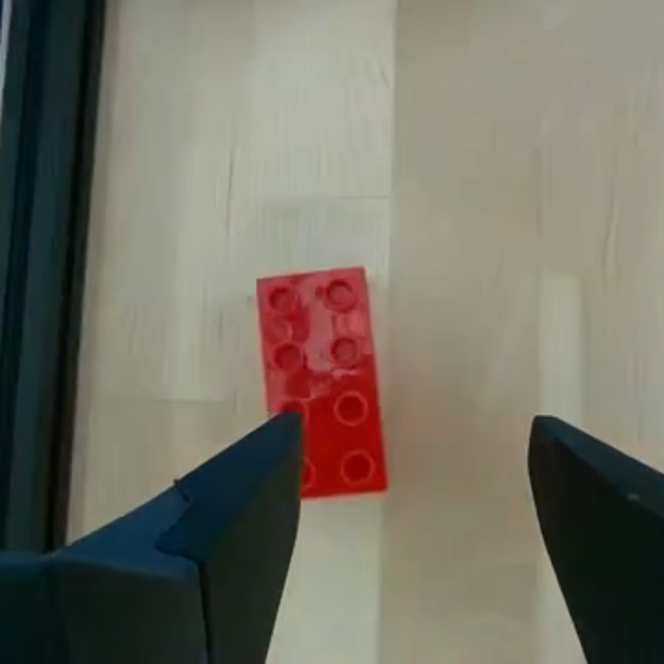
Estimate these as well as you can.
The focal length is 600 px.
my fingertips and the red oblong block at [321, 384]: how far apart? ~2.5 inches.
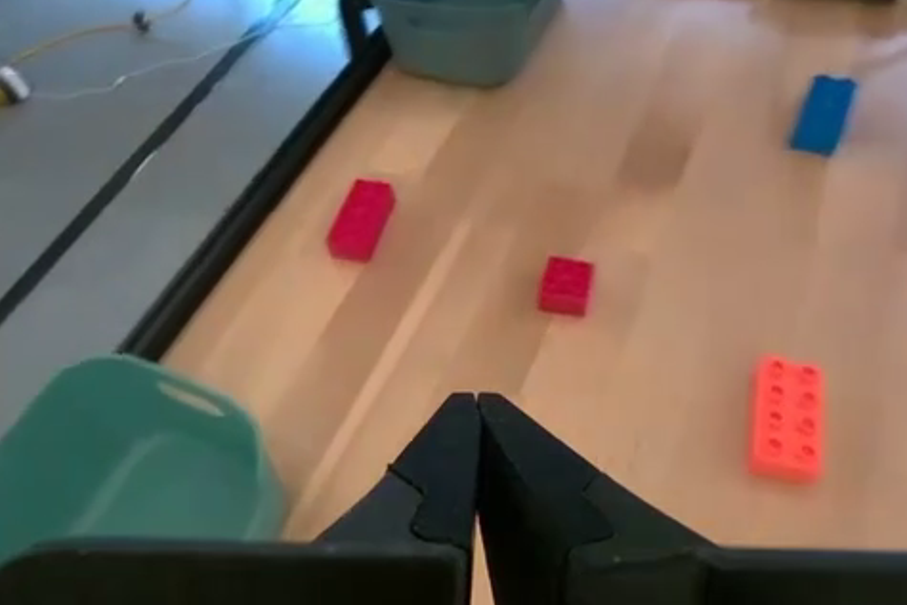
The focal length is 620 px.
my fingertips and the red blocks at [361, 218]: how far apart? ~14.6 inches.
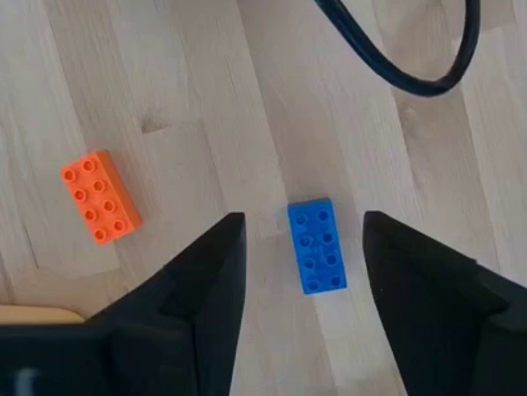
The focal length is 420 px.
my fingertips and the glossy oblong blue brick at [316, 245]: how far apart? ~7.7 inches.
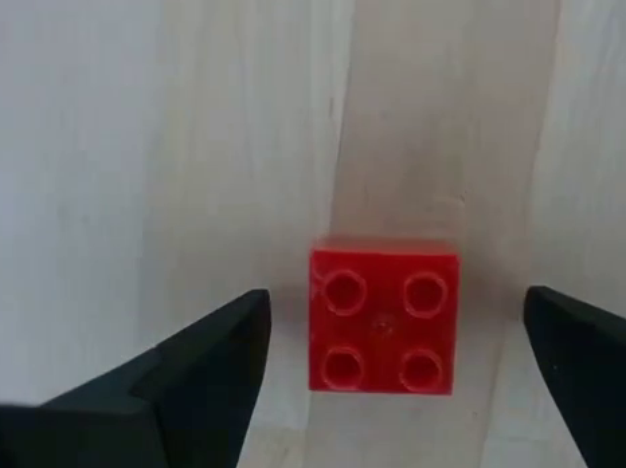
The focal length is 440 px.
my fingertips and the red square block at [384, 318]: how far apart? ~0.7 inches.
